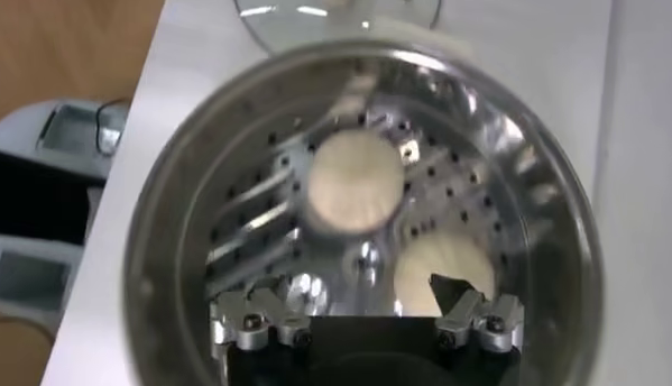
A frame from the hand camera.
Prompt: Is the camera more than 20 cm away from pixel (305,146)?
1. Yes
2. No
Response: 1.

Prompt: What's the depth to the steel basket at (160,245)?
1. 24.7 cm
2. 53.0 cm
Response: 1.

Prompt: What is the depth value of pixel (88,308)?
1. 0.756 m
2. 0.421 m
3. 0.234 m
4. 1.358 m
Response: 2.

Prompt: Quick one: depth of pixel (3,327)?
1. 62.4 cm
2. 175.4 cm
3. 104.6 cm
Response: 3.

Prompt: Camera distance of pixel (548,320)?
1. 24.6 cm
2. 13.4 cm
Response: 1.

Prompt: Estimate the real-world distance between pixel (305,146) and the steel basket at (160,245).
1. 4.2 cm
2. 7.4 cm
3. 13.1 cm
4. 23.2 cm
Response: 3.

